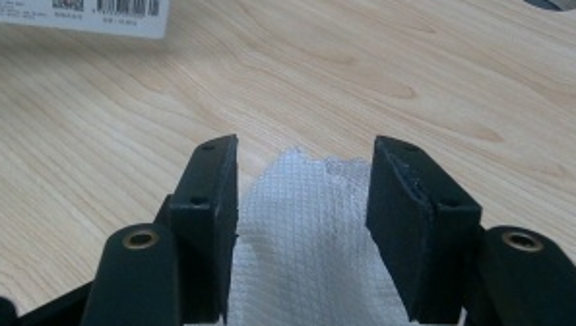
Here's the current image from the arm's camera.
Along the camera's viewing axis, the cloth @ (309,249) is 14.0 centimeters out.
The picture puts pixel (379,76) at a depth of 25.2 centimeters.
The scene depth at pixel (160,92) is 23.1 centimeters.
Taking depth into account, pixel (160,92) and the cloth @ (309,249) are 13.8 centimeters apart.
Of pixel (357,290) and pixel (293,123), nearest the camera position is pixel (357,290).
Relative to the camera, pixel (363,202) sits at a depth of 15.5 centimeters.
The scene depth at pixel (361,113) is 23.3 centimeters.
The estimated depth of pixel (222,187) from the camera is 8.2 centimeters.
